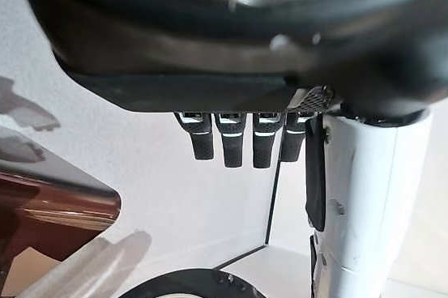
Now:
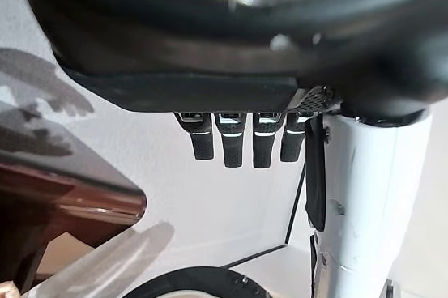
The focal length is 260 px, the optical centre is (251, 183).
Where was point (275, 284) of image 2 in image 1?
[259, 284]
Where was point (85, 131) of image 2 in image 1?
[47, 138]
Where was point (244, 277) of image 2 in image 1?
[229, 275]
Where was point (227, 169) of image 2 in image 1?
[202, 172]
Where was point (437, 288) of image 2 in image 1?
[411, 271]
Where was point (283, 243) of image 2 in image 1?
[264, 243]
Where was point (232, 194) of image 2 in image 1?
[210, 197]
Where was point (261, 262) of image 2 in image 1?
[243, 264]
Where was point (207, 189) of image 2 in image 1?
[183, 193]
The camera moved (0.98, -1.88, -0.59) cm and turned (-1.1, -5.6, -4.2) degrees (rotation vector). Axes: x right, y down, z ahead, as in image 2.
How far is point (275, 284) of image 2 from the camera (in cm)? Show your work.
Same point in image 1: (259, 284)
Lens distortion: small
Corrected for the turn = (259, 284) rotated by (1.1, 5.6, 4.2) degrees = (277, 280)
Disparity in y = 280 - 284 = -4 px, too small to triangulate
Depth by eye ~ 119.2 cm
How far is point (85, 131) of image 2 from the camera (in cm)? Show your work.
Same point in image 1: (47, 138)
Lens distortion: small
Corrected for the turn = (47, 138) rotated by (1.1, 5.6, 4.2) degrees = (88, 123)
Disparity in y = 123 - 131 = -8 px, too small to triangulate
Depth by eye ~ 61.0 cm
